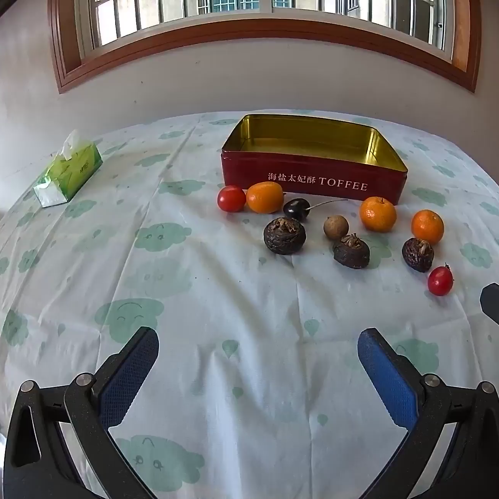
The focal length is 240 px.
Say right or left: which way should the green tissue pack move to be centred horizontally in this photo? right
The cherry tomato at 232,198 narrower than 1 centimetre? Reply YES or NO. NO.
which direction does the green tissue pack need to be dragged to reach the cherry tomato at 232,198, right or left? right
